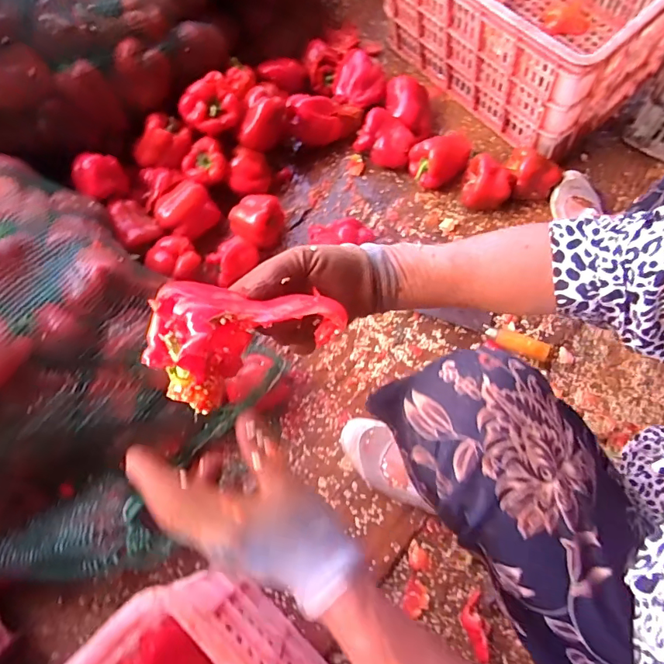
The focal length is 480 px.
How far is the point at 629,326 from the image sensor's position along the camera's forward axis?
382mm

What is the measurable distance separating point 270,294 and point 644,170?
98.5cm

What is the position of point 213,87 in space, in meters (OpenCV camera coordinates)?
(-0.209, -0.431, 0.840)

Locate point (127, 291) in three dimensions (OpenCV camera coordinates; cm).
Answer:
(-29.4, -5.9, 68.5)

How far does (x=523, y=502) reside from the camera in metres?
0.311

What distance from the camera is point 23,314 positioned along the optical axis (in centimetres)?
61.8

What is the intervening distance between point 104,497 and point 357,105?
85.4cm

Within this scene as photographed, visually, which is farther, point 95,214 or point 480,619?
point 95,214

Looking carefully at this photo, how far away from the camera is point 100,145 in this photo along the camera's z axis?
2.844ft

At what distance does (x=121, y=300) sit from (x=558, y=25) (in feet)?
3.534

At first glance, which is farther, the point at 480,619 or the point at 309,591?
the point at 480,619

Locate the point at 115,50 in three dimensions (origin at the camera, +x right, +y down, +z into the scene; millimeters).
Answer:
(-361, -468, 793)

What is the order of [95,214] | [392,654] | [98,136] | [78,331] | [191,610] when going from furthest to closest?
[98,136] > [95,214] > [78,331] > [191,610] > [392,654]

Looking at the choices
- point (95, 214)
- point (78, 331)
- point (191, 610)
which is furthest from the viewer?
point (95, 214)

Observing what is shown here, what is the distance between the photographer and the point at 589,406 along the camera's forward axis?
77.9 cm

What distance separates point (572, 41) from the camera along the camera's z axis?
1.040m

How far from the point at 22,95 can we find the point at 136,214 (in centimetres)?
23.4

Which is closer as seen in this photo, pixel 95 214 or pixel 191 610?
pixel 191 610

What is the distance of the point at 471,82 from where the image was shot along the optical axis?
3.216 ft

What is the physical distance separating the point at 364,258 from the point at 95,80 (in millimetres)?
654

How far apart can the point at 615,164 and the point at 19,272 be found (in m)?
1.115

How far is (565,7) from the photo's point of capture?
41.32 inches

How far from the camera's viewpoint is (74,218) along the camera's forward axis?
712mm
